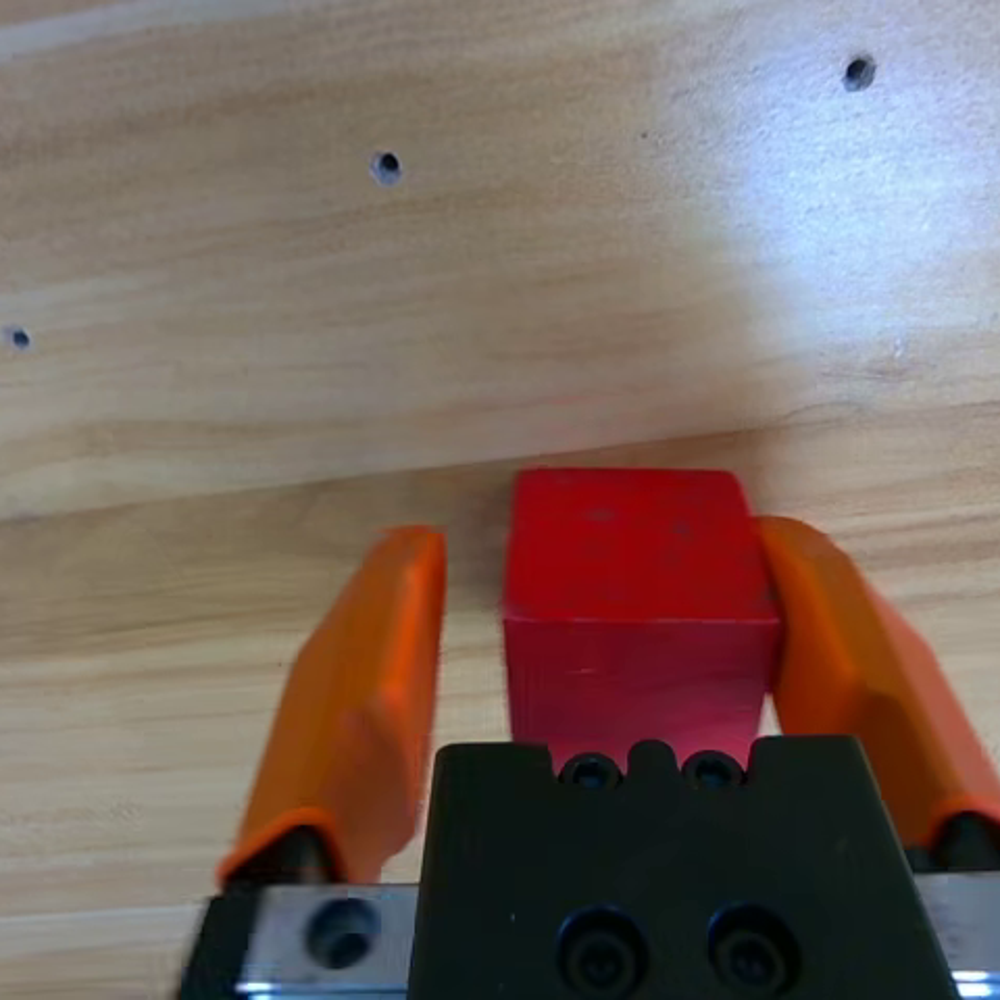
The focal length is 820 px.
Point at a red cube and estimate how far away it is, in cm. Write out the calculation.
Location: (638, 598)
Edges: (503, 617), (780, 617)
Span in pixels = 780 − 503 = 277 px
Physical span ≈ 3.9 cm
Depth = focal length × physical span / span in pixels = 820 × 3.9 / 277 = 11.5 cm
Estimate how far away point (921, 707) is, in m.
0.10
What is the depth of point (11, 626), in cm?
17.7
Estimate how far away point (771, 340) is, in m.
0.13
